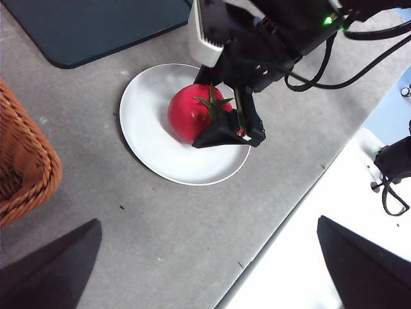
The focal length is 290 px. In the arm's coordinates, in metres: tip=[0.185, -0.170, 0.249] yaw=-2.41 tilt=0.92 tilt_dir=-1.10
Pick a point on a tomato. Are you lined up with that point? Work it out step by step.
Tomato: at (186, 113)
Going straight down, the gripper lands at: (144, 285)
Gap right in the picture ≈ 0.023 m
Gap up in the picture ≈ 0.185 m
Picture right, in the arm's axes = (cos(yaw), sin(yaw)) = (cos(-2.41), sin(-2.41)) = (-0.744, -0.668)
Picture up, in the arm's axes = (-sin(yaw), cos(yaw)) = (0.668, -0.744)
Move = gap right × picture right + gap up × picture up = 0.023 × (-0.744, -0.668) + 0.185 × (0.668, -0.744) = (0.106, -0.153) m
New position = tip + move = (0.185, -0.170) + (0.106, -0.153) = (0.291, -0.323) m
Length of the move = √(0.106² + (-0.153)²) = 0.186 m
Lined up (within 0.02 m)? 0.186 ≥ 0.02, so no
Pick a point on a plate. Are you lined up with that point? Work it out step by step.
Plate: at (147, 135)
Going straight down, the gripper lands at: (144, 285)
Gap right in the picture ≈ -0.017 m
Gap up in the picture ≈ 0.177 m
Picture right, in the arm's axes = (cos(yaw), sin(yaw)) = (cos(-2.41), sin(-2.41)) = (-0.744, -0.668)
Picture up, in the arm's axes = (-sin(yaw), cos(yaw)) = (0.668, -0.744)
Move = gap right × picture right + gap up × picture up = -0.017 × (-0.744, -0.668) + 0.177 × (0.668, -0.744) = (0.131, -0.120) m
New position = tip + move = (0.185, -0.170) + (0.131, -0.120) = (0.316, -0.290) m
Length of the move = √(0.131² + (-0.120)²) = 0.178 m
Lined up (within 0.02 m)? 0.178 ≥ 0.02, so no
